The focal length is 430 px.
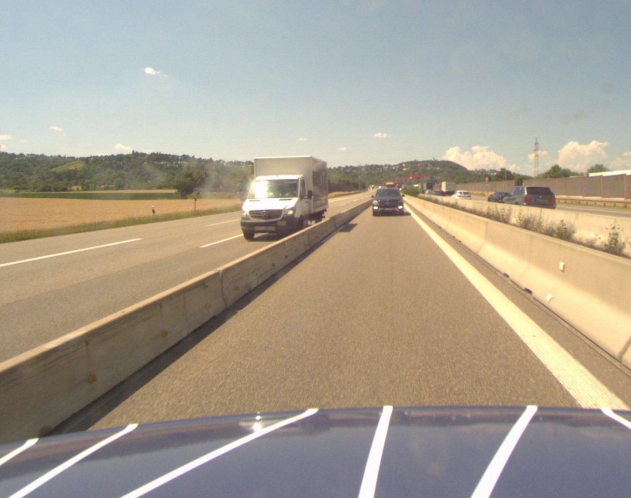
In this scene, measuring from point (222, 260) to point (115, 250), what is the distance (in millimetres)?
5437

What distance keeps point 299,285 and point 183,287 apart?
2.16 meters

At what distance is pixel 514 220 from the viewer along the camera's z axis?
48.9 ft

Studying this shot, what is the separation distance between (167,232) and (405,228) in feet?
36.6

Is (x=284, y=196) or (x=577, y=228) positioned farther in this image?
(x=284, y=196)

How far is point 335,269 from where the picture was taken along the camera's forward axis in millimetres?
9414

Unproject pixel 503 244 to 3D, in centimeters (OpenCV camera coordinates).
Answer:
(350, -6, 743)

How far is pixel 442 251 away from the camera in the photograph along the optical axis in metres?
11.0

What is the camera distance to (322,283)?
809 centimetres

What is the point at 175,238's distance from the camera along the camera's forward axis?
18455 mm

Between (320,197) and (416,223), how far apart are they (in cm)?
501

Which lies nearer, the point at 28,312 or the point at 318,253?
the point at 28,312

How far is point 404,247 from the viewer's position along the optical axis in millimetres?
12014

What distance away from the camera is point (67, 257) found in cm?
1413

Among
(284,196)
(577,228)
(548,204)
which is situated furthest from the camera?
(548,204)

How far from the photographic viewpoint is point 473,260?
30.9 feet

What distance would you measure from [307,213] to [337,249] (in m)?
4.32

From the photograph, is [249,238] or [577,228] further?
[249,238]

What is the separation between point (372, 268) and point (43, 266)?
8.79 m

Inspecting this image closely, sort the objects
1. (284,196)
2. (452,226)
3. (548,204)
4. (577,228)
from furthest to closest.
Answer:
(548,204) > (284,196) > (452,226) > (577,228)

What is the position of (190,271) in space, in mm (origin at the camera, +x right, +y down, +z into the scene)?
(-2634, 438, 10228)

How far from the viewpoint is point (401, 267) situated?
9068 mm

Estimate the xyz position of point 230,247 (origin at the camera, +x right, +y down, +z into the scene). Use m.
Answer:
(-2.56, -0.13, 14.49)
